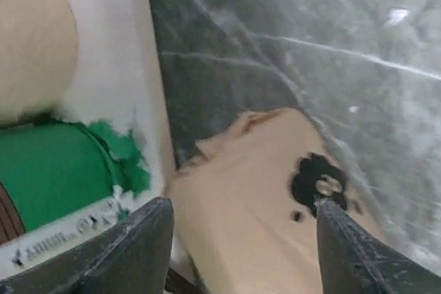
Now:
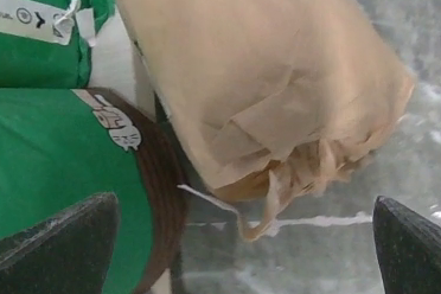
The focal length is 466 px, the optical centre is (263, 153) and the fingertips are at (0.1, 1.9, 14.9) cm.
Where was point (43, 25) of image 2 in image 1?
[96, 223]
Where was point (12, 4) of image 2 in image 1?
[72, 221]
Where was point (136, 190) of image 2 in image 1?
out of view
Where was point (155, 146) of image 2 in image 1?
out of view
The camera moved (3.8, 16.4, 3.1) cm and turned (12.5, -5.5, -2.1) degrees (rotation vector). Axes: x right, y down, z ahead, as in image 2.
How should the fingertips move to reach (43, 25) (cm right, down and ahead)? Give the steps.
Match in image 1: (96, 223)
Lens distortion: small
Without the rotation = (96, 223) rotated by (-12.5, 5.5, 2.1) degrees = (133, 323)
Parallax in y = 323 − 25 = 298 px
Pixels from centre = 323 − 153 = 170 px
Depth = (focal length × move down − pixels from centre × move ahead) ÷ parallax = (466 × 16.4 − 170 × 3.1) ÷ 298 = (7642.4 − 527) ÷ 298 = 7115.4 ÷ 298 = 23.9 cm
Right of the camera ≈ -11.4 cm
Down from the camera ≈ -6.7 cm
From the fingertips = (right, down, depth) − fingertips = (-11.4, -6.7, 23.9) − (0.1, 1.9, 14.9) = (-11.5, -8.6, 9.0) cm
Would the fingertips close on that exact spot? no
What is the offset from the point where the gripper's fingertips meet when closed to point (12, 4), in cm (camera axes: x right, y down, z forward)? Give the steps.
Match in image 1: (72, 221)
Lens distortion: small
Without the rotation = (72, 221) rotated by (-12.5, 5.5, 2.1) degrees = (109, 319)
Parallax in y = 319 − 4 = 315 px
Pixels from centre = 319 − 153 = 166 px
Depth = (focal length × move down − pixels from centre × move ahead) ÷ parallax = (466 × 16.4 − 166 × 3.1) ÷ 315 = (7642.4 − 514.6) ÷ 315 = 7127.8 ÷ 315 = 22.6 cm
Right of the camera ≈ -12.3 cm
Down from the camera ≈ -7.4 cm
From the fingertips = (right, down, depth) − fingertips = (-12.3, -7.4, 22.6) − (0.1, 1.9, 14.9) = (-12.4, -9.3, 7.7) cm
Would the fingertips close on that exact spot? no
